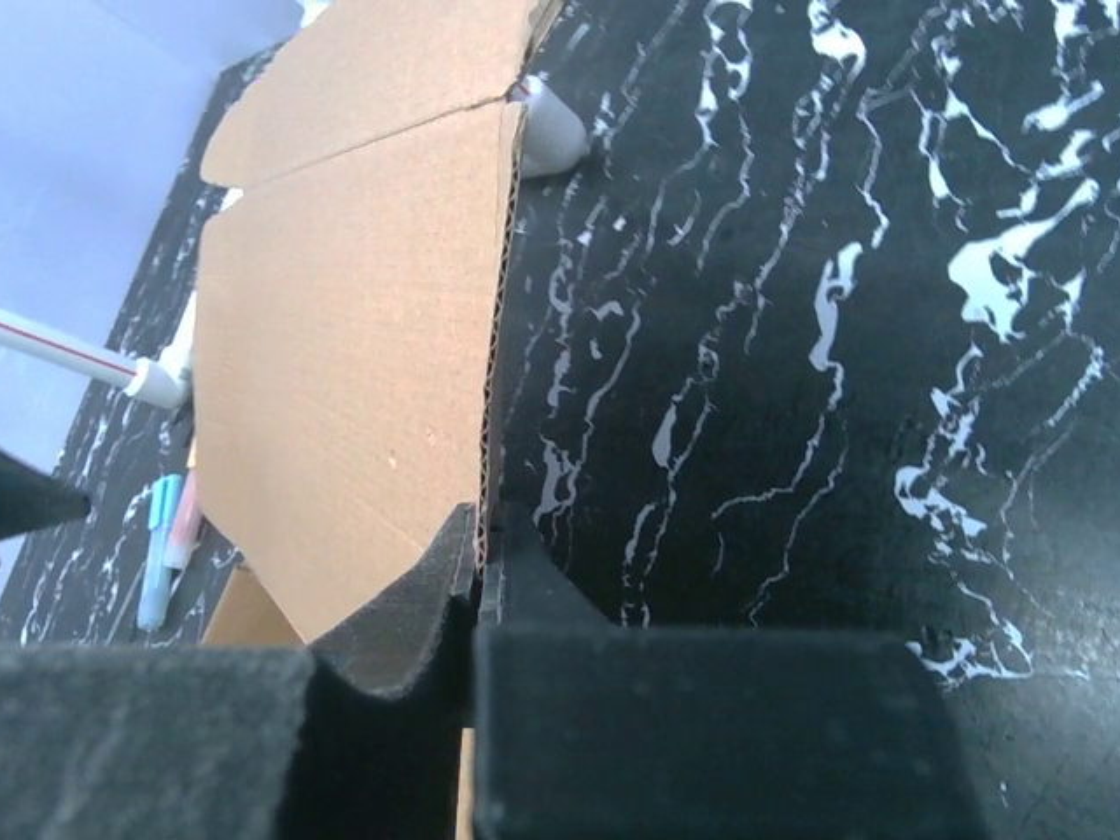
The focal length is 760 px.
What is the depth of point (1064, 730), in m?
0.204
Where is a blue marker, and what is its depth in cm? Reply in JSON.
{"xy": [168, 489], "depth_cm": 58.7}
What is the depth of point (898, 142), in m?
0.294
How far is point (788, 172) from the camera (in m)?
0.323
